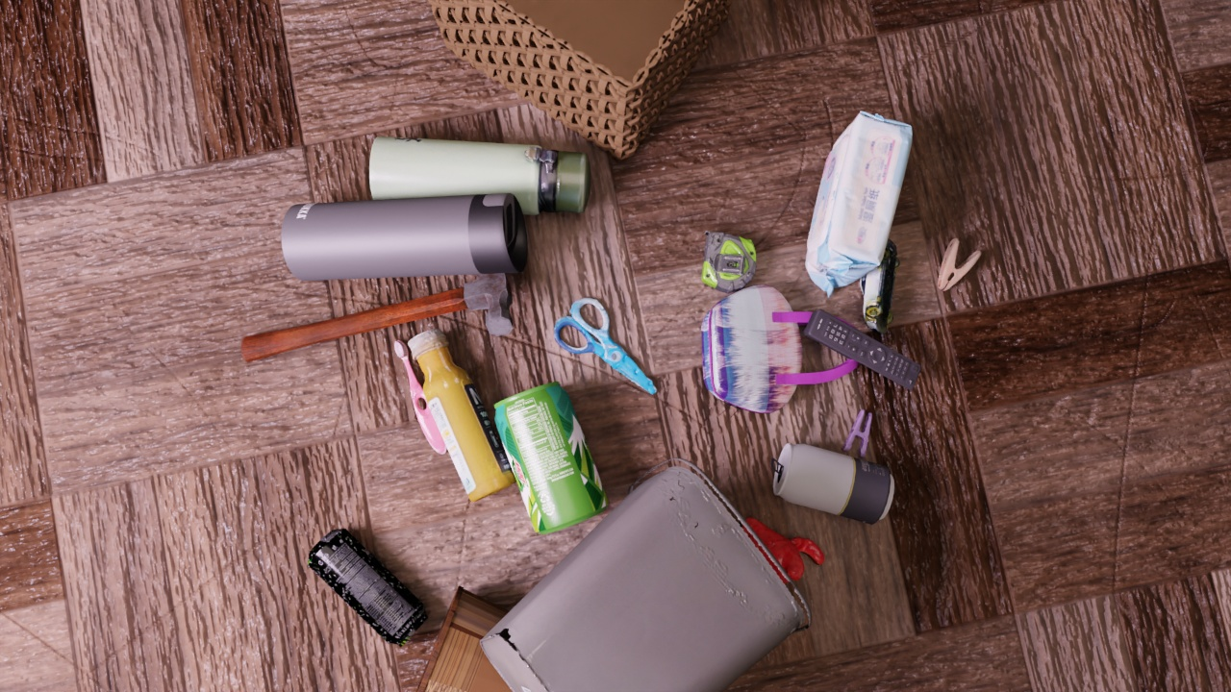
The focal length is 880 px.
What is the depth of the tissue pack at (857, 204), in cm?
94.1
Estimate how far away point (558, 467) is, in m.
0.886
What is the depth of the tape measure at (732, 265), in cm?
97.2
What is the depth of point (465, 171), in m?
0.914
